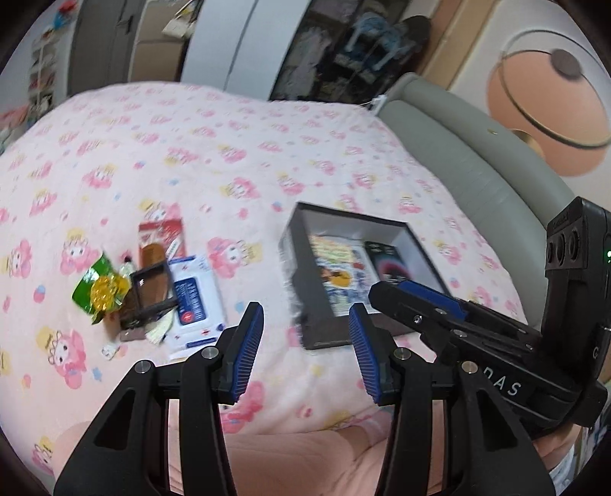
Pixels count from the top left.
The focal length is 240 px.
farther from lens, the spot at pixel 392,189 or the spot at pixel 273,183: the spot at pixel 392,189
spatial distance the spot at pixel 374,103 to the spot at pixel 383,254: 48 in
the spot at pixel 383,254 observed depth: 20 in
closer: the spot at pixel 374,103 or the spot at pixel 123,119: the spot at pixel 123,119
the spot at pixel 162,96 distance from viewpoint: 29 in
